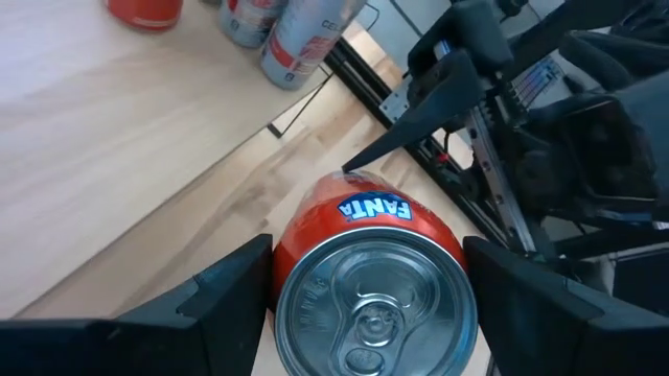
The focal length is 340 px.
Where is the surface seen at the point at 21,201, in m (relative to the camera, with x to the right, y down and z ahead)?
(-0.204, 0.006, 0.216)

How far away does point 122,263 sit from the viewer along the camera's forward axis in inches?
13.97

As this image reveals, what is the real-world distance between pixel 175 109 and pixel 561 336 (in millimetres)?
312

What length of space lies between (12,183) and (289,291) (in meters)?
0.238

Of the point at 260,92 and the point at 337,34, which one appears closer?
the point at 337,34

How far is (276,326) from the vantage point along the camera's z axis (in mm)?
89

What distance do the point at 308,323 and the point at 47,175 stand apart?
0.784 feet

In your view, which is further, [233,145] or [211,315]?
[233,145]

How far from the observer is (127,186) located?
0.252 m

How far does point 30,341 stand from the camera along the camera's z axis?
1.38 inches

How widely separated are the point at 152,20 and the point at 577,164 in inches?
13.35

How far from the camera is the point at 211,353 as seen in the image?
0.218 feet

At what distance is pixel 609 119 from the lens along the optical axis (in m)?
0.142

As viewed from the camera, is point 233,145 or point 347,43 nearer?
point 233,145

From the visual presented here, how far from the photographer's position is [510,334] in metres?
0.082

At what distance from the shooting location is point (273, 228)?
46.3 centimetres

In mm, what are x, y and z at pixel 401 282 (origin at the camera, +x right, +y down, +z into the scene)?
(17, 24, 89)
